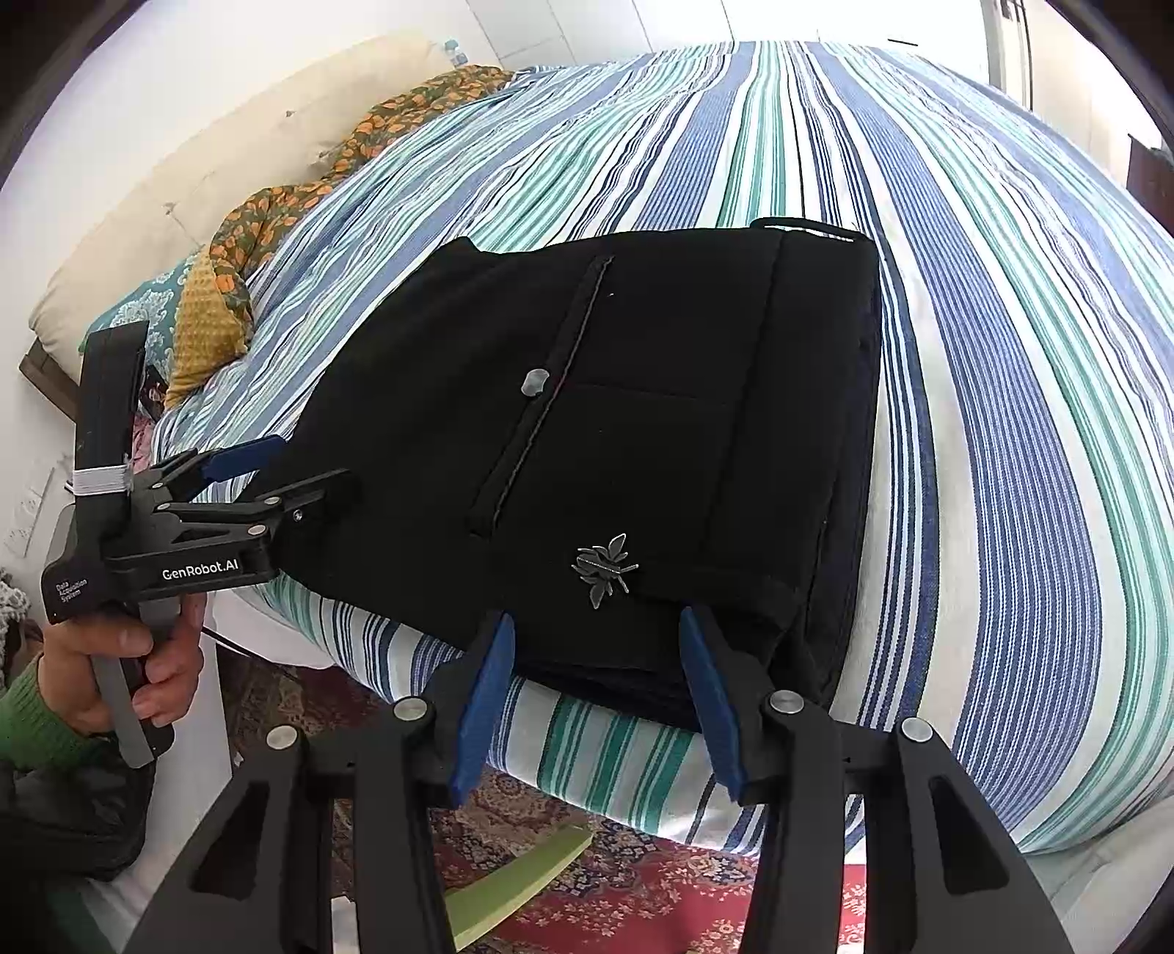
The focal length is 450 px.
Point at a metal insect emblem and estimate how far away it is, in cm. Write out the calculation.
Pixel: (606, 569)
Edge pixels: (596, 545), (615, 593)
Span in pixels = √((615 - 596)² + (593 - 545)²) = 52 px
Actual span ≈ 1.4 cm
Depth = focal length · actual span / span in pixels = 450 · 1.4 / 52 = 12.1 cm
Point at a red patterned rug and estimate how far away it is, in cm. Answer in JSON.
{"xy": [624, 881], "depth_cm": 41.2}
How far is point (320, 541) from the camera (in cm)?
16.0
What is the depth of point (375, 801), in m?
0.050
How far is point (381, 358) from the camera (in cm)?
20.4
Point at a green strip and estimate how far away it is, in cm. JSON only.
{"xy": [514, 881], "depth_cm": 30.0}
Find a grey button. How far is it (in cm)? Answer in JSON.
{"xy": [534, 382], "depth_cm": 15.3}
